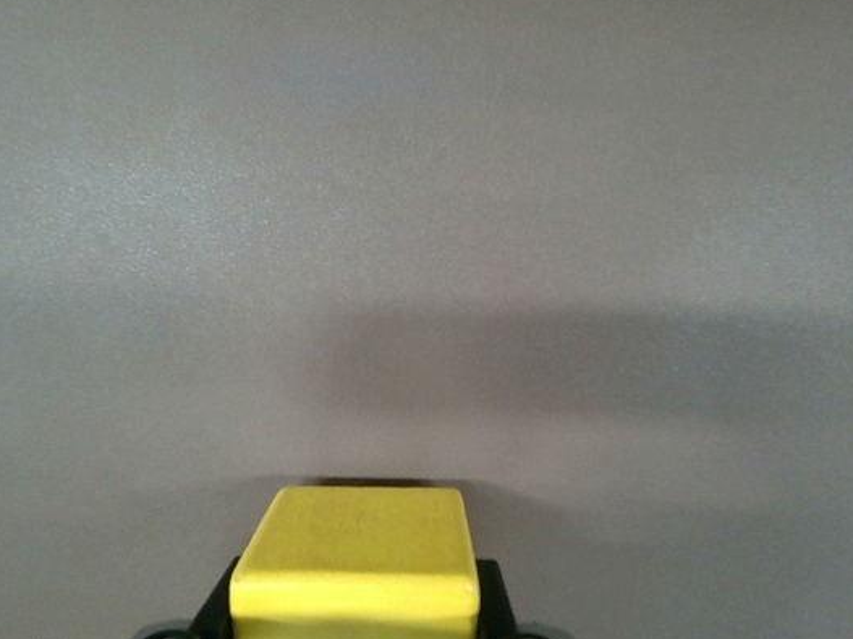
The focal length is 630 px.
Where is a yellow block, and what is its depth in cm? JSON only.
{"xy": [353, 586], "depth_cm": 13.0}
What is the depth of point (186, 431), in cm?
18.1
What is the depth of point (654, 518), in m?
0.18
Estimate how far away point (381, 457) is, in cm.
18.0
